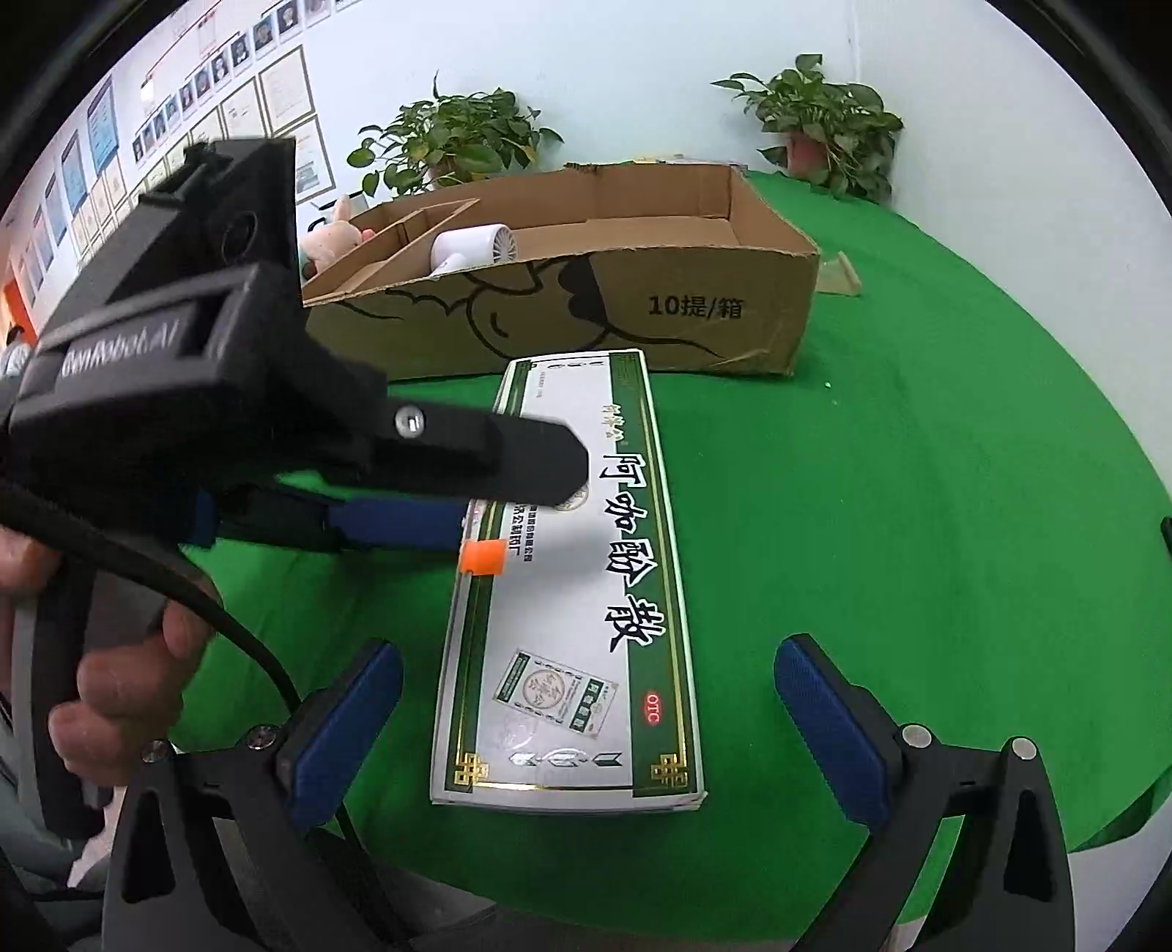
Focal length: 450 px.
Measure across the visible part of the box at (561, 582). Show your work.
Real size ≈ 6.6 cm
Opposite edges: (453, 586), (680, 579)
Size in pixels = √((680 - 453)² + (586 - 579)²) = 227 px
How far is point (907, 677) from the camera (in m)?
0.12
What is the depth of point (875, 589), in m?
0.14
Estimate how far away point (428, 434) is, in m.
0.08
